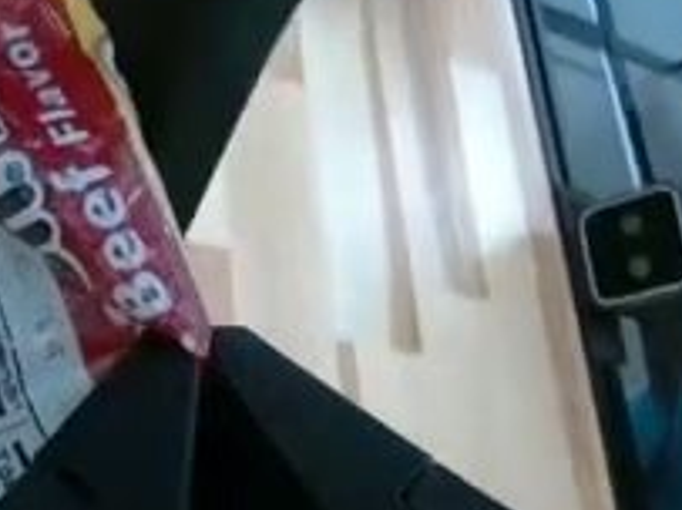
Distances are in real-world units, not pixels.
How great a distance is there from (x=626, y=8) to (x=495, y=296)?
6.485 ft

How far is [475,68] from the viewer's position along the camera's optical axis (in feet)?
1.65

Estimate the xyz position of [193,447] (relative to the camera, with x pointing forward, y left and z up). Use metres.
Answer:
(0.080, 0.011, -0.014)

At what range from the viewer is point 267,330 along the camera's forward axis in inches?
14.54

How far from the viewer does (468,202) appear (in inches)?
18.46

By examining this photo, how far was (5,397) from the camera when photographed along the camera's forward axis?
10.5 cm

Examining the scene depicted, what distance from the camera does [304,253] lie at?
0.39 m

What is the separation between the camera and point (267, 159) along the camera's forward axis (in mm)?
395

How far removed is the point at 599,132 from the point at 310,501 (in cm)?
210.1

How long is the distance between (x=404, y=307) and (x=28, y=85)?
0.32 meters

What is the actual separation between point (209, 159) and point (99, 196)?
29 millimetres

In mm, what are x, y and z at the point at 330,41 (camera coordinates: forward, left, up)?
(441, 6, 85)

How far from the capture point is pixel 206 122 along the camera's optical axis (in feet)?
0.42

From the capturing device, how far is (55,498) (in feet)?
0.22

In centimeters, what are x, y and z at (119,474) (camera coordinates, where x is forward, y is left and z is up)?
(7.2, 1.5, -1.5)

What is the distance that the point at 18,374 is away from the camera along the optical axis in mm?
104
